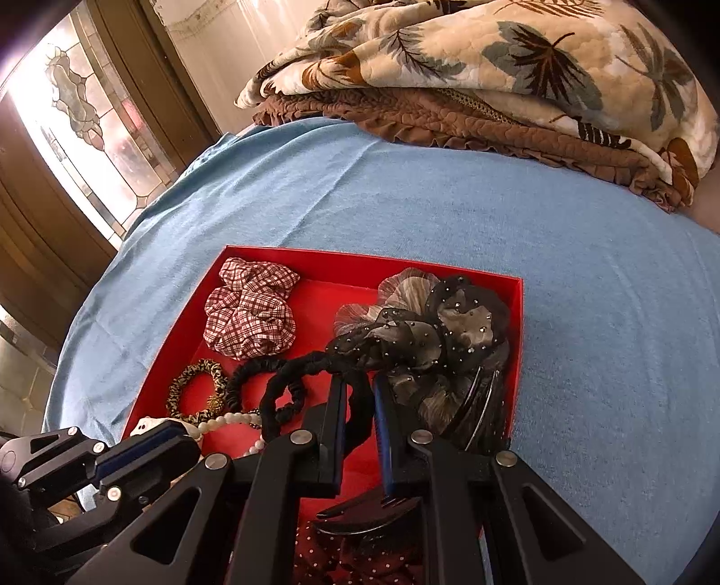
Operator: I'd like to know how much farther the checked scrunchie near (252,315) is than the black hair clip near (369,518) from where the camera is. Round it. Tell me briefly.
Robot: Something like 9 cm.
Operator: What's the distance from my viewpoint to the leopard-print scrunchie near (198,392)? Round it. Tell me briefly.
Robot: 18 cm from the camera.
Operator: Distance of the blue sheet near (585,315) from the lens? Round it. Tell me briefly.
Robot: Roughly 15 cm.
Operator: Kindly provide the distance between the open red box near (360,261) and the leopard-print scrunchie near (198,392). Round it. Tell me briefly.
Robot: Approximately 16 cm.
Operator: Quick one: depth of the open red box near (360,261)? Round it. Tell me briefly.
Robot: Close to 18 cm.
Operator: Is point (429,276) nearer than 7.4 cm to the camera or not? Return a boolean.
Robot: False
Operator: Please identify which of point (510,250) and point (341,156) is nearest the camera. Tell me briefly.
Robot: Closer: point (510,250)
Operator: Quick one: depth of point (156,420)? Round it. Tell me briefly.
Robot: 15 cm from the camera.
